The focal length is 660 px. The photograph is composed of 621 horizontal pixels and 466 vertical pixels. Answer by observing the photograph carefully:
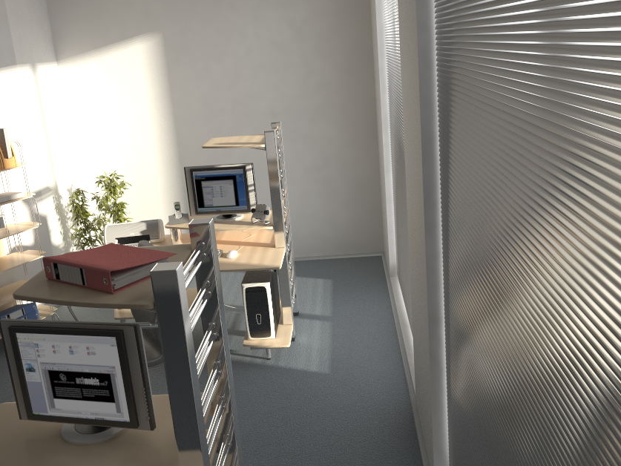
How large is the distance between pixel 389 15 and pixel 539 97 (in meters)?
3.92

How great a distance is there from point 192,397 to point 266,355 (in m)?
2.78

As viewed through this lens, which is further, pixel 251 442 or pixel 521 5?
pixel 251 442

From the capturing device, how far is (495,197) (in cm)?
171

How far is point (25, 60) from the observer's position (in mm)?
5602

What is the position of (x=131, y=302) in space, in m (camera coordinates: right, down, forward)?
(-0.49, 0.19, 1.81)

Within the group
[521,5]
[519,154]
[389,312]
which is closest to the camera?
[521,5]

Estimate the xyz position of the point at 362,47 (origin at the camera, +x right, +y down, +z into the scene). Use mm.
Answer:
(482, -1724, 6061)

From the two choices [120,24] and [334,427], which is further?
[120,24]

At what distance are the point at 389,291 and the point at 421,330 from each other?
7.81 feet

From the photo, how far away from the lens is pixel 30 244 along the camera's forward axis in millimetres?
5697

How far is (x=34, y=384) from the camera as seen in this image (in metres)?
2.24

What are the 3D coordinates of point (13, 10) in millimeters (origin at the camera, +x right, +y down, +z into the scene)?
(-2482, -1858, 5445)

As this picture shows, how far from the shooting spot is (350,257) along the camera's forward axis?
6616 millimetres

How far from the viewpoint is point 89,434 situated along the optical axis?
7.38ft

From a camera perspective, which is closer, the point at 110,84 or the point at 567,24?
the point at 567,24

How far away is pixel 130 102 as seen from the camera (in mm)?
6298

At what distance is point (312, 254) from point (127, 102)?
7.68 ft

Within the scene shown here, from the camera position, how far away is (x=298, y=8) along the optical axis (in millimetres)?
5987

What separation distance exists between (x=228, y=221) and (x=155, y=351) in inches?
54.2

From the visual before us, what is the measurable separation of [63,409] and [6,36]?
13.6 ft

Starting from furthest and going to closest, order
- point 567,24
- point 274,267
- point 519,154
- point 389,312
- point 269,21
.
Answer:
point 269,21 → point 389,312 → point 274,267 → point 519,154 → point 567,24

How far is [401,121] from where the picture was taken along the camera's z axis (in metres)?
4.35
